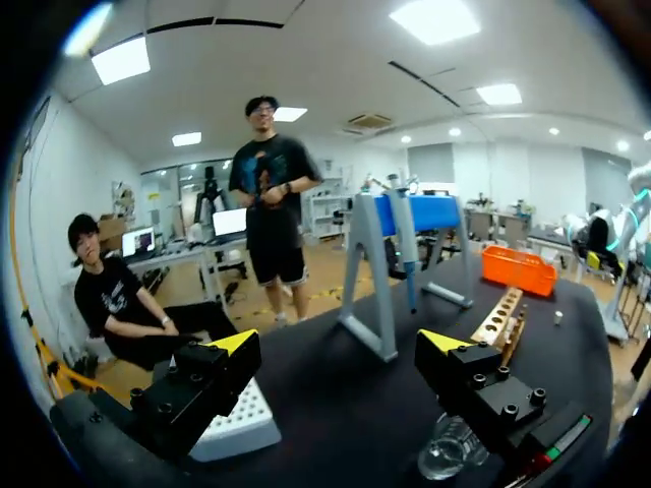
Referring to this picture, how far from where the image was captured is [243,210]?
6.096 feet

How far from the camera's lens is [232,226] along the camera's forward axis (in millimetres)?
1781

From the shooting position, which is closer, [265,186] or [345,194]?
[265,186]

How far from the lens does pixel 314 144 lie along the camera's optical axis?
15.147 ft

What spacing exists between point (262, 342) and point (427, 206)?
42.5 centimetres

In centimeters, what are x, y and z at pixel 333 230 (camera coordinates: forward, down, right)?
(498.5, -55.7, -6.7)

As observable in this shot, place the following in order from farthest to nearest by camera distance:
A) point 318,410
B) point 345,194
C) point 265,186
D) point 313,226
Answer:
1. point 345,194
2. point 313,226
3. point 265,186
4. point 318,410

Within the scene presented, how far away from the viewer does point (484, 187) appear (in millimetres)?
4217

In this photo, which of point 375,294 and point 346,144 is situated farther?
point 346,144

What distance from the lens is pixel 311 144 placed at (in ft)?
15.036

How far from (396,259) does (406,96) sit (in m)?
2.620

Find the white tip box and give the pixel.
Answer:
[242, 425]

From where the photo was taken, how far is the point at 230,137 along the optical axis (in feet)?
12.908

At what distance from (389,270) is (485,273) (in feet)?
4.053

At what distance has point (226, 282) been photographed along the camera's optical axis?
2.730 m

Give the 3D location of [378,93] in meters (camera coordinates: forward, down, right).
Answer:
(2.528, -2.417, 0.640)

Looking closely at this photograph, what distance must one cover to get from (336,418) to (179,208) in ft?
19.461

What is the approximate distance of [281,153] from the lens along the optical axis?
1.095m
